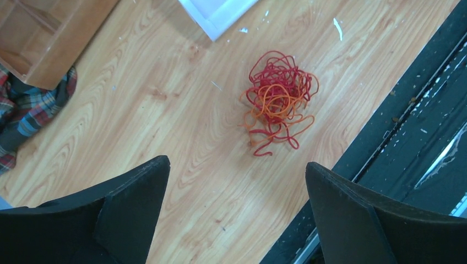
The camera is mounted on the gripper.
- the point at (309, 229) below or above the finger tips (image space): below
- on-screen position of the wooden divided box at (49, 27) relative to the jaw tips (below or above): above
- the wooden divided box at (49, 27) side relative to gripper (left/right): left
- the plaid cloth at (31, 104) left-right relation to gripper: left
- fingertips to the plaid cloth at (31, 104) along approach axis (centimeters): 21.2
